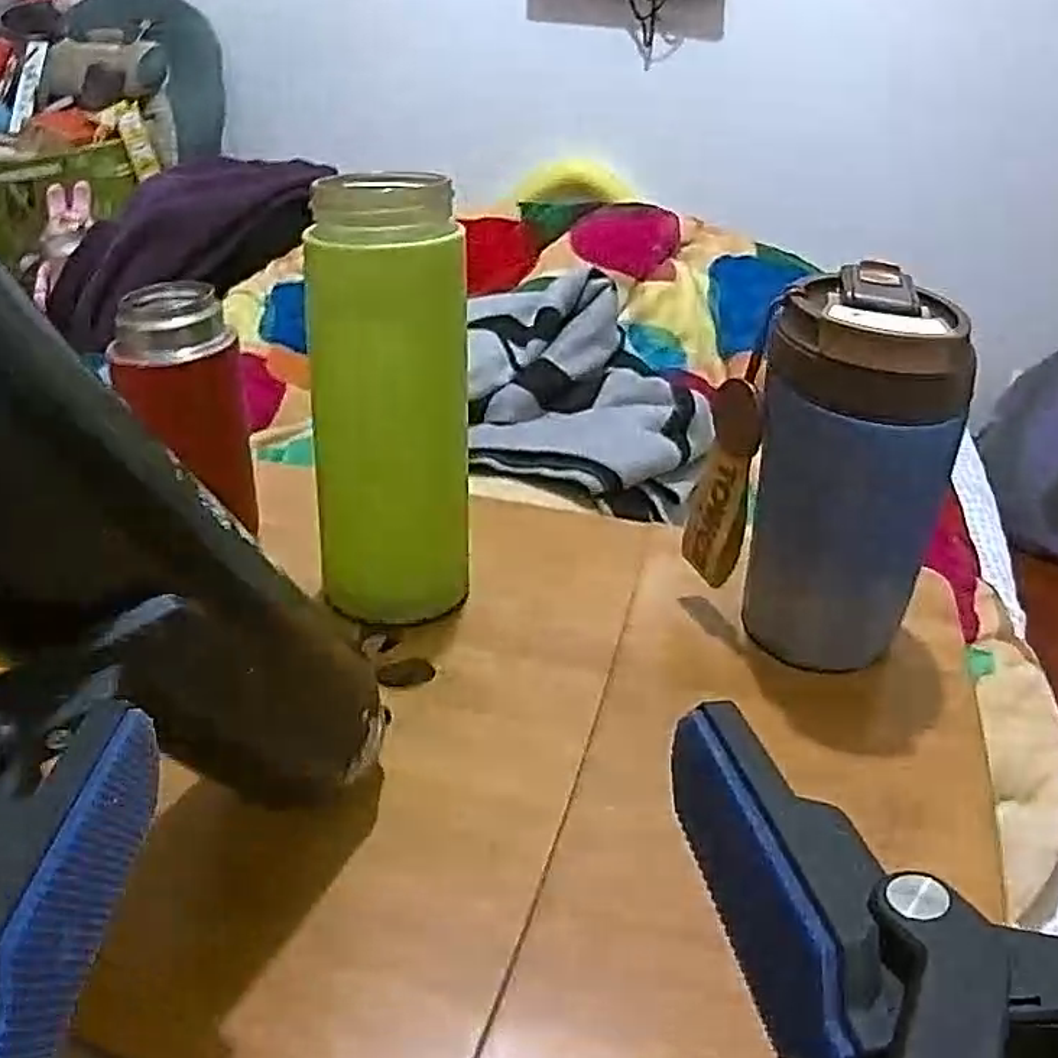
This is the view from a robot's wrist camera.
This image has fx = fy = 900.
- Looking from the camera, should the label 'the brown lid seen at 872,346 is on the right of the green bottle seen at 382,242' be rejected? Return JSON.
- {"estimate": "no"}
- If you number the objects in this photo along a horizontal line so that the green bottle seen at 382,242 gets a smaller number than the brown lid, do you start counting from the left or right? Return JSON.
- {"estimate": "left"}
